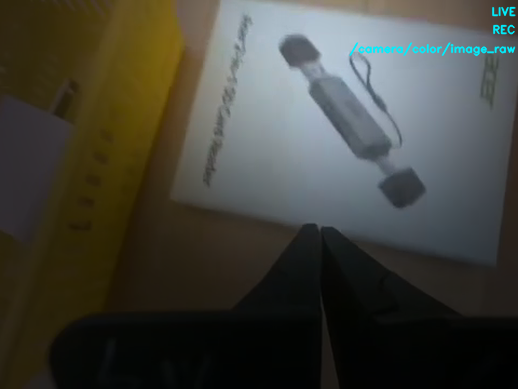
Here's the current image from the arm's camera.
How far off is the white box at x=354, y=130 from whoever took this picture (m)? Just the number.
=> 0.122
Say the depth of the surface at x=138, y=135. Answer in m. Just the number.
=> 0.132
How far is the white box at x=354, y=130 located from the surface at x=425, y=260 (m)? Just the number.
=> 0.056
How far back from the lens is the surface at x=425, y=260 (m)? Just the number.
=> 0.127
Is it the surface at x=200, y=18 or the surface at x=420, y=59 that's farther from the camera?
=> surface at x=200, y=18
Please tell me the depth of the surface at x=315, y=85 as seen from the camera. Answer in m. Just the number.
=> 0.127
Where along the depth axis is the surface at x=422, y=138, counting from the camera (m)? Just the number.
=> 0.117
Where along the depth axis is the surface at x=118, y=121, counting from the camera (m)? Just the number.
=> 0.113
